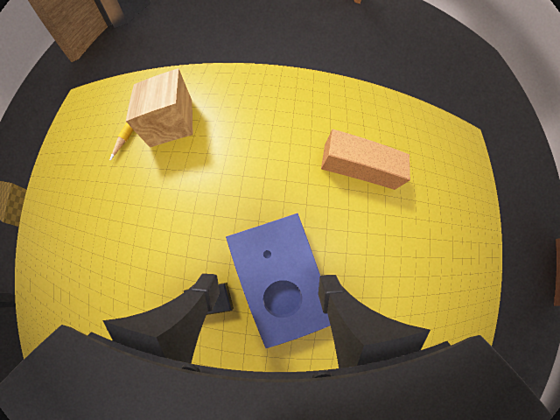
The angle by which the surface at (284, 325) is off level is 0 degrees.
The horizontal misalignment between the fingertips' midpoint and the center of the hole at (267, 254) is 2 centimeters.
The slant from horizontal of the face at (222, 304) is 0 degrees.
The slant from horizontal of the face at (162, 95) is 0 degrees.
